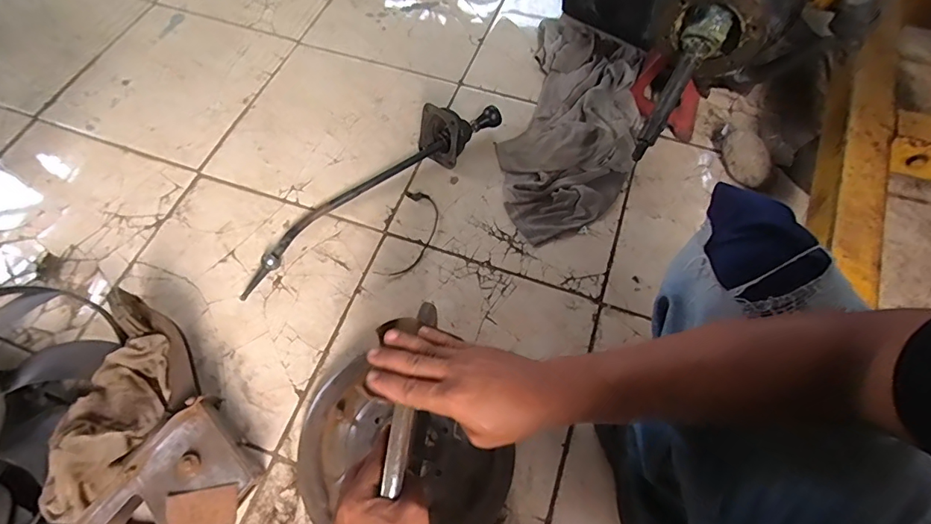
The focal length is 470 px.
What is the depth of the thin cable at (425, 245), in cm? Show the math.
Edge pixels: (426, 193), (396, 276)
True size: about 16.5 cm
Size in pixels = sqrt((426 - 396)^2 + (276 - 193)^2) = 88 px
Depth = focal length * true size / size in pixels = 470 * 16.5 / 88 = 88.1 cm
